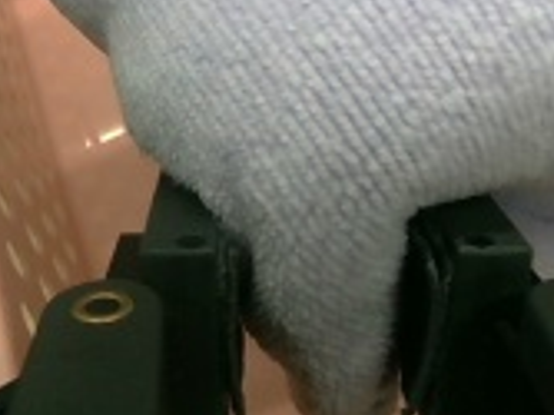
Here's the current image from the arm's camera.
### Depth estimate for pixel x=187, y=94, please. In meters, please.
0.083 m

### Which is at a greater distance from the camera, pixel x=456, y=114 or pixel x=81, y=71?
pixel x=81, y=71

### Looking at this photo, what's the depth of pixel x=11, y=234, in meters?
0.154 m

### Tell me how far into the scene pixel x=330, y=31 sits, measured from the camera. In meters, please.
0.078 m

